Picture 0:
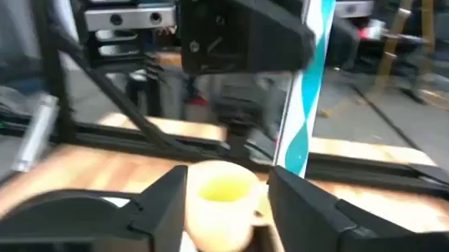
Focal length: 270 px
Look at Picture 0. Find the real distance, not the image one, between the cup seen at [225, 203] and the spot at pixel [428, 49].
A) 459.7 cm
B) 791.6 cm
A
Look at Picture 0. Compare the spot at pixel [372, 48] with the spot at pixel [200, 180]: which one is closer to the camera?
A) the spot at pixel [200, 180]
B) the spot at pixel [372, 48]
A
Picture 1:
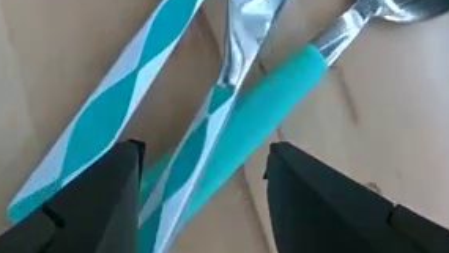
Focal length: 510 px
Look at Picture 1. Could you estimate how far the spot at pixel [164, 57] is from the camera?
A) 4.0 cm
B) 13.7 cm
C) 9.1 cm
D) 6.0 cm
B
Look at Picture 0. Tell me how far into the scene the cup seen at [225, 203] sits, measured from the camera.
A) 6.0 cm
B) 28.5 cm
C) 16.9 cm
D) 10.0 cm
B
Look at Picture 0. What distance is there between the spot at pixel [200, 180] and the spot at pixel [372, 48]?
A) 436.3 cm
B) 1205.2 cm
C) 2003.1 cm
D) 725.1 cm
A
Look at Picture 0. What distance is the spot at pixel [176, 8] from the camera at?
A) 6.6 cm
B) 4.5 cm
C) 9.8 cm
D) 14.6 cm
D
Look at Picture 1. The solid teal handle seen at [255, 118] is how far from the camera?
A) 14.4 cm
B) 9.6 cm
A
